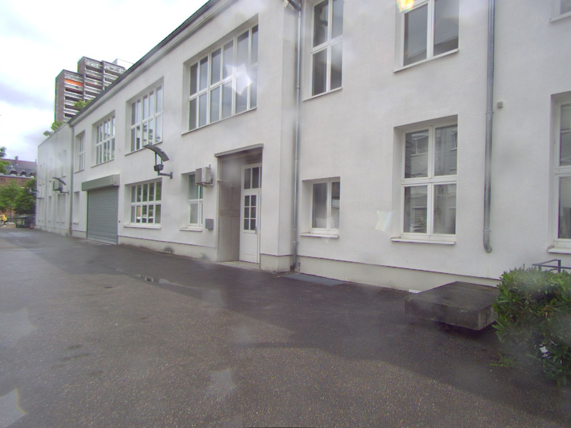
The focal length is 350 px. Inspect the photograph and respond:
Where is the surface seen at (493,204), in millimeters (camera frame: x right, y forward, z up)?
(3686, 6257, 165)

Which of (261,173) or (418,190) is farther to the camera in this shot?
(261,173)

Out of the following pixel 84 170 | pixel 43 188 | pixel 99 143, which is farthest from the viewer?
pixel 43 188

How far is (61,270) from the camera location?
9898mm

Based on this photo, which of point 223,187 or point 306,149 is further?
point 223,187

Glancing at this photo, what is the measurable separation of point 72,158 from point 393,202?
2699 centimetres

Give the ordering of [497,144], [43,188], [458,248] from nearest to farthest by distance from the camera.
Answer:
[497,144], [458,248], [43,188]

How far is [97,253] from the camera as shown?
13.7 meters

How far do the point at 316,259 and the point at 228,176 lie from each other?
459 cm

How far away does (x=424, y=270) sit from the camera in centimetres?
721

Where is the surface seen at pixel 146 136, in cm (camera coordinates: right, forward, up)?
(-681, 1719, 366)

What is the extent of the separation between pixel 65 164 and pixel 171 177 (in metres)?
18.9

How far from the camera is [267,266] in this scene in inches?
391

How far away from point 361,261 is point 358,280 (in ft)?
1.47

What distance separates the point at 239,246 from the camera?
12222mm

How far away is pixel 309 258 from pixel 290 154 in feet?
9.36

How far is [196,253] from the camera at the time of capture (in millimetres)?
12881

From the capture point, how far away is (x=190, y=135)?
521 inches

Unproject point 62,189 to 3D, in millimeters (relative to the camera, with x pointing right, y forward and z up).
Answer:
(-18144, 28455, 1914)

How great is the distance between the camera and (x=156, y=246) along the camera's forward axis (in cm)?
1534

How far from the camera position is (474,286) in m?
6.25

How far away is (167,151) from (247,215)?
5236mm
